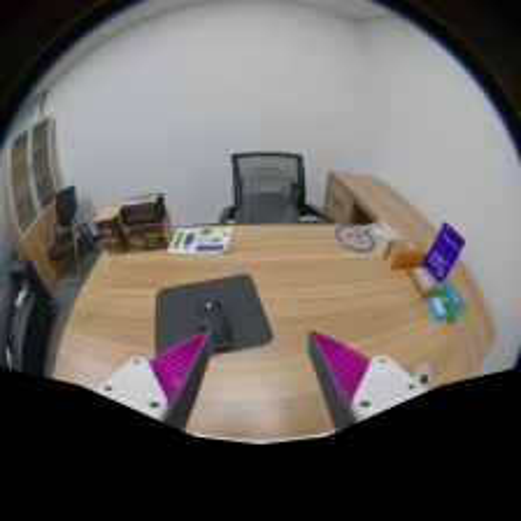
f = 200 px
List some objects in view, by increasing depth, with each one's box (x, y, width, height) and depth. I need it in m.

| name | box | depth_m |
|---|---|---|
| black computer mouse | [195, 300, 38, 49] | 0.395 |
| black mouse pad | [156, 274, 116, 82] | 0.450 |
| brown cardboard box | [95, 205, 33, 49] | 0.515 |
| orange box | [384, 240, 44, 30] | 0.526 |
| brown cardboard box | [123, 212, 49, 42] | 0.568 |
| sticker sheet | [167, 228, 66, 26] | 0.653 |
| sticker sheet | [335, 221, 65, 33] | 0.687 |
| black office chair | [219, 151, 116, 72] | 1.021 |
| wooden cabinet | [323, 172, 54, 51] | 1.190 |

